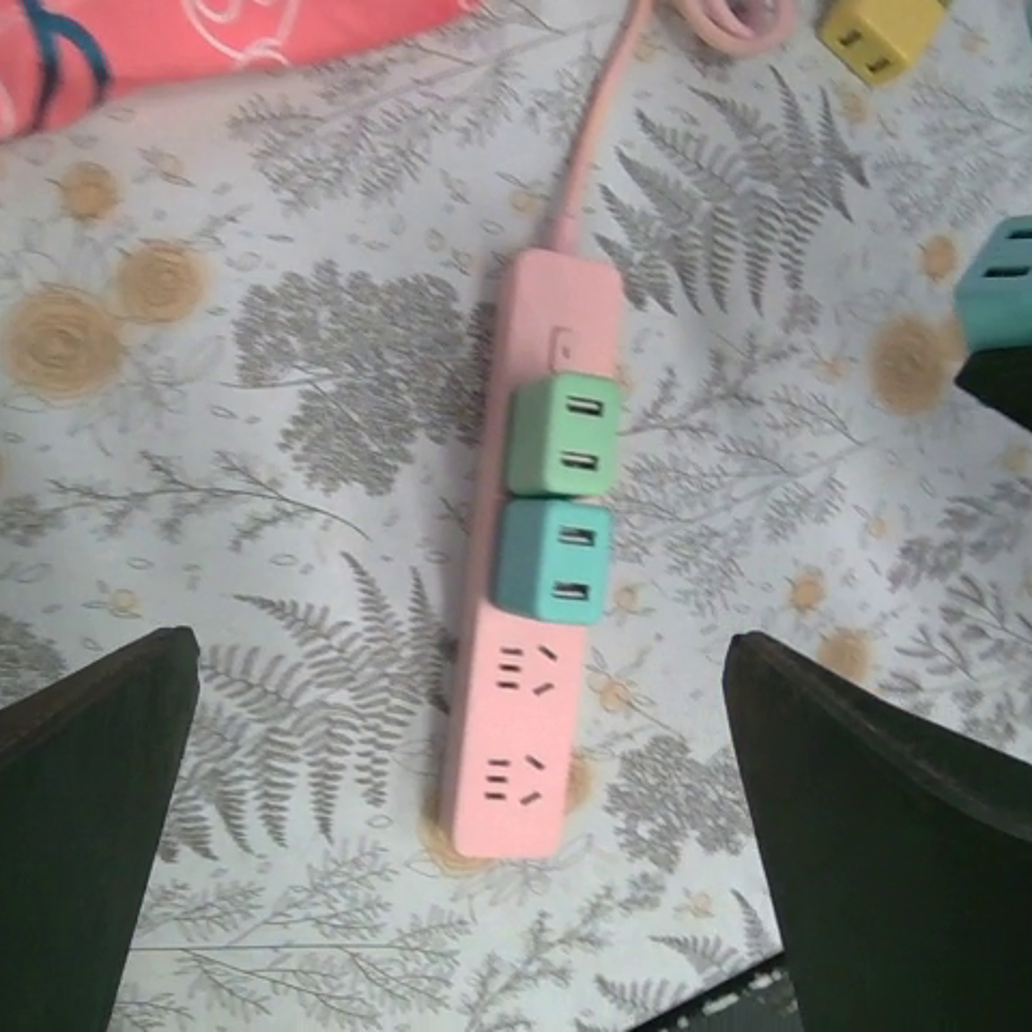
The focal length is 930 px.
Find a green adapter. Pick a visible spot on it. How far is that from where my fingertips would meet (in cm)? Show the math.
Where the fingertips would meet: at (462, 643), depth: about 14.9 cm
Green adapter: at (562, 433), depth: about 30.3 cm
Ahead = object depth - fingertip depth = 30.3 - 14.9 = 15.4 cm
Right of the fingertips: about 3.0 cm
Down from the fingertips: about -4.9 cm
Straight-line distance = sqrt(ahead^2 + right^2 + down^2) = sqrt(15.4^2 + 3.0^2 + (-4.9)^2) = 16.4 cm
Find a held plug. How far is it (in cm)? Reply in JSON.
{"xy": [1028, 282], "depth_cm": 25.7}
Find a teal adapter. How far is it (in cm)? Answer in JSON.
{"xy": [553, 560], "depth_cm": 30.1}
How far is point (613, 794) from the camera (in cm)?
39.0
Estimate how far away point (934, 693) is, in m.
0.440
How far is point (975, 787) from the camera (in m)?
0.083
